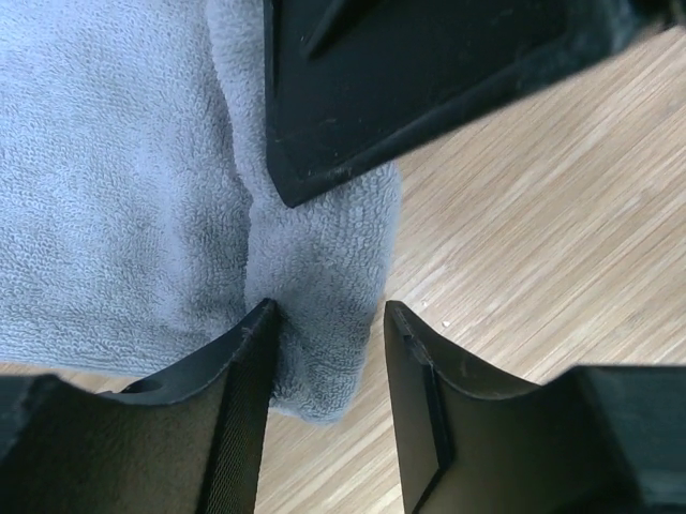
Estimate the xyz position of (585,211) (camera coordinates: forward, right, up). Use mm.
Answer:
(166, 96, 19)

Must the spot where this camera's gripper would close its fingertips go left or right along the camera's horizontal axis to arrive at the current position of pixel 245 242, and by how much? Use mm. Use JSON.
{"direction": "left", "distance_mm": 29}

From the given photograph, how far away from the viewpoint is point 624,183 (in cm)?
16.6

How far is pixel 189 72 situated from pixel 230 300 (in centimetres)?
7.3

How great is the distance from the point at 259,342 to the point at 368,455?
89 millimetres

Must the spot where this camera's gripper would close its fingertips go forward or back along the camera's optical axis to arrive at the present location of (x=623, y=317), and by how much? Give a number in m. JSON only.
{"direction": "forward", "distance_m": 0.027}

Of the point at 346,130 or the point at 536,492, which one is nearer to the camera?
the point at 536,492

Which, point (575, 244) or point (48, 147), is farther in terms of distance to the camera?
point (575, 244)

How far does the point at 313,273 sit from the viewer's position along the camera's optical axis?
12.6 cm

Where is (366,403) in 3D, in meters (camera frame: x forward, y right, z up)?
(0.171, 0.009, -0.058)

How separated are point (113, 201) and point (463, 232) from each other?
4.87 inches

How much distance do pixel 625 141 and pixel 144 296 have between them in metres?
0.187

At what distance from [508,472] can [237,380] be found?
0.056 m

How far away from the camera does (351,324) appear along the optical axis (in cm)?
13.3

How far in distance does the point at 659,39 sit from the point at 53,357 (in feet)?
0.801

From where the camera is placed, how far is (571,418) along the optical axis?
0.040 metres

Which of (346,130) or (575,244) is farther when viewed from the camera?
(575,244)

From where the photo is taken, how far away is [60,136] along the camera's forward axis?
130mm

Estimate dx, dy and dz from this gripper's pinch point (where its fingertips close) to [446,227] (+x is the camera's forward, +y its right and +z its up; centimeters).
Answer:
(1.2, 4.3, 3.0)

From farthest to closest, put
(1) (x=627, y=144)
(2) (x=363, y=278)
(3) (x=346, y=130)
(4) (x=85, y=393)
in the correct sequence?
(1) (x=627, y=144) > (2) (x=363, y=278) > (3) (x=346, y=130) > (4) (x=85, y=393)

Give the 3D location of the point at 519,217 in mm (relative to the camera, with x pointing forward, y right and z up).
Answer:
(164, 68, 16)

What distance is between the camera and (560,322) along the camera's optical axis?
0.569 ft

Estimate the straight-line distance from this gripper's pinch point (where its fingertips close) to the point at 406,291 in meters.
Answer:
0.032

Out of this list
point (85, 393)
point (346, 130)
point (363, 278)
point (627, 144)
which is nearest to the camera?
point (85, 393)

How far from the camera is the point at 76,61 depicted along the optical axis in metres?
0.127

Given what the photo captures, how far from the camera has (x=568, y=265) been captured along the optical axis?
16.9 cm

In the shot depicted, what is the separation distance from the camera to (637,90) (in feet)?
0.525
